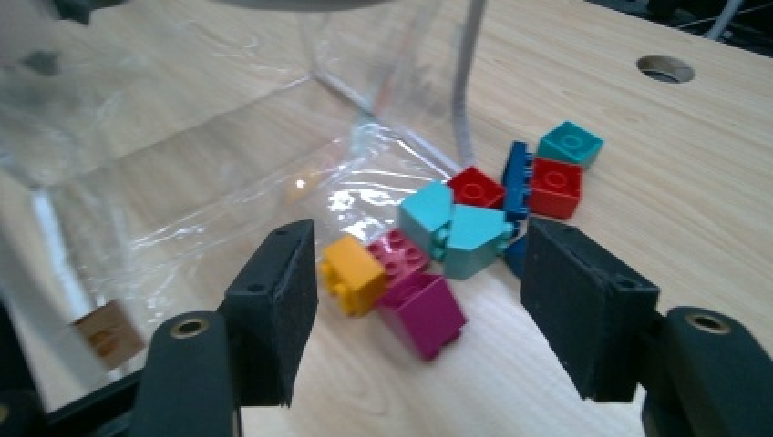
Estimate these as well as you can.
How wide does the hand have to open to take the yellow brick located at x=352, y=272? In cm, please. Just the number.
3.9
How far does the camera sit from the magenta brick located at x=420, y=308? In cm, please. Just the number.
19.7
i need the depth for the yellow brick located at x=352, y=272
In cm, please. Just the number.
20.3
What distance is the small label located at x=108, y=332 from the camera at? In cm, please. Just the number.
17.4
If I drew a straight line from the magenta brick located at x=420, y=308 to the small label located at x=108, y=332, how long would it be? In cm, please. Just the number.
14.2
